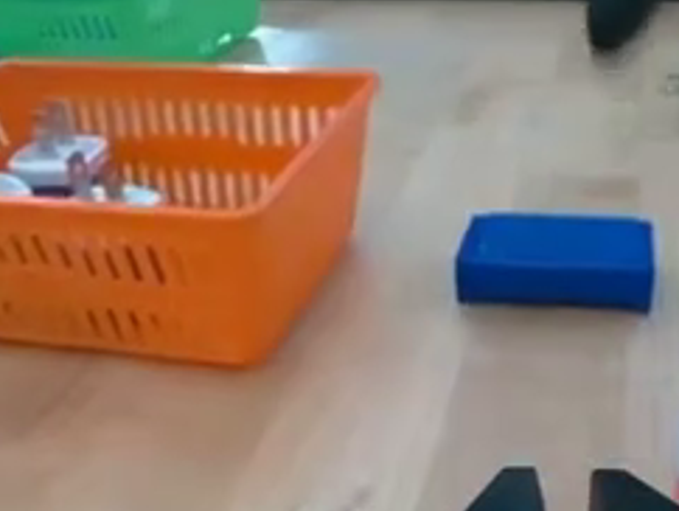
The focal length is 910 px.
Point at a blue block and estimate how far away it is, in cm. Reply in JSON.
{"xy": [534, 259], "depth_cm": 28.2}
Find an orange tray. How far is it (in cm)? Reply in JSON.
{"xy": [178, 279], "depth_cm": 24.3}
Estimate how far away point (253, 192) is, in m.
0.334
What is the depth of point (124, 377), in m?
0.263
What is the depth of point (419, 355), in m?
0.268
